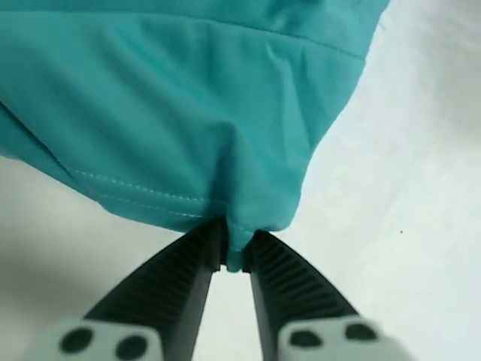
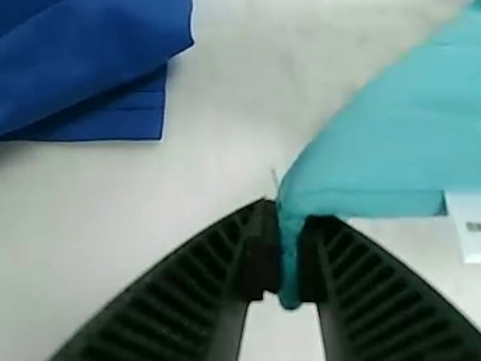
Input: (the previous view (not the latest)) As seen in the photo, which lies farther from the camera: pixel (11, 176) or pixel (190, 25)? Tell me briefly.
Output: Pixel (11, 176) is farther.
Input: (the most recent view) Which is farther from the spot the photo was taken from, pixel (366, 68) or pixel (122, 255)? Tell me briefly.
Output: Pixel (122, 255) is the farther one.
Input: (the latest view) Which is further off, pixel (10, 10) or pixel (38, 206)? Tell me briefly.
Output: pixel (38, 206)
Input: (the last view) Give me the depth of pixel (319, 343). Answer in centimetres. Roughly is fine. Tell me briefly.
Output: Somewhere near 22 cm.
